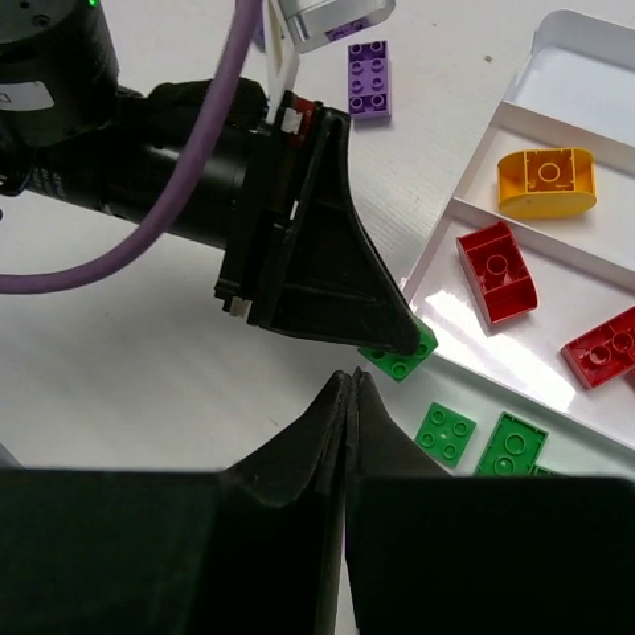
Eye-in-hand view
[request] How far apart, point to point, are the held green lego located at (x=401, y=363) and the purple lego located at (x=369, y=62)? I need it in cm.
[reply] 25.7 cm
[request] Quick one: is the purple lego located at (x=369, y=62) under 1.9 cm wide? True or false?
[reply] false
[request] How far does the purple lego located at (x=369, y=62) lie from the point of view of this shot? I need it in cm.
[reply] 40.3 cm
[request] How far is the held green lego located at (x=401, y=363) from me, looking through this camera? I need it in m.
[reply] 0.281 m
